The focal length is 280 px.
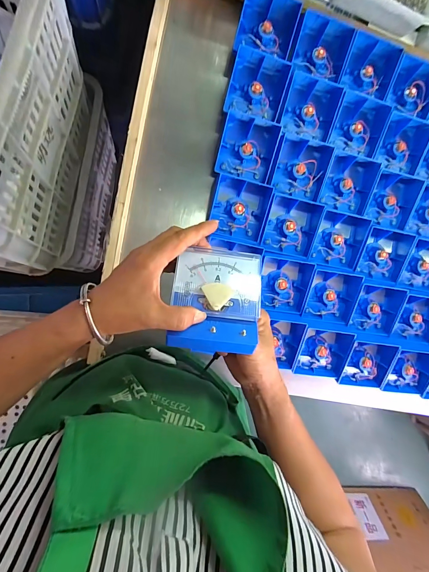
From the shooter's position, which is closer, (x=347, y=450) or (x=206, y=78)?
(x=206, y=78)

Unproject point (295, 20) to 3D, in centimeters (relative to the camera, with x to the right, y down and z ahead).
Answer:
(12.9, -42.2, 45.2)

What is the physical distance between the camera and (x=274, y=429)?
33.5 centimetres

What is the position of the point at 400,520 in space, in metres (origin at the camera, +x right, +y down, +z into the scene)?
(0.860, 1.087, 1.315)

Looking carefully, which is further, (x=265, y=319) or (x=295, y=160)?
(x=295, y=160)

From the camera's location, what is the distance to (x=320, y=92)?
1.642 feet

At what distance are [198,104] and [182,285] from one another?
35.5 centimetres

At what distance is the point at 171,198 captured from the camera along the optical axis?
0.477 metres

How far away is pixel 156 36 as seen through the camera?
43.7 cm

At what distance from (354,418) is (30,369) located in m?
1.584

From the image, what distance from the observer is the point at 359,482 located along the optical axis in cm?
142.0

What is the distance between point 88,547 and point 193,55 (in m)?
0.619

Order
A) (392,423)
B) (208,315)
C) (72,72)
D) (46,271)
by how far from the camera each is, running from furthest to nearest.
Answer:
(392,423) > (46,271) > (72,72) > (208,315)

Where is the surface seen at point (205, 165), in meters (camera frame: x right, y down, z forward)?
(-0.016, -0.200, 0.472)

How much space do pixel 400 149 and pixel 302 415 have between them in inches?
55.51

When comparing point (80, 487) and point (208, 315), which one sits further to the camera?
point (208, 315)

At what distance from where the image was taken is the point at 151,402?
318 millimetres

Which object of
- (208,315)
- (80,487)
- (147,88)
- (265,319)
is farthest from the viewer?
(147,88)

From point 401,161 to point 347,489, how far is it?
155.0 centimetres

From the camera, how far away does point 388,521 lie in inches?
51.35

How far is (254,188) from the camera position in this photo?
1.596 feet

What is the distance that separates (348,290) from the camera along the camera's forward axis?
0.522 m

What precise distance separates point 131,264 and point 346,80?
524 mm
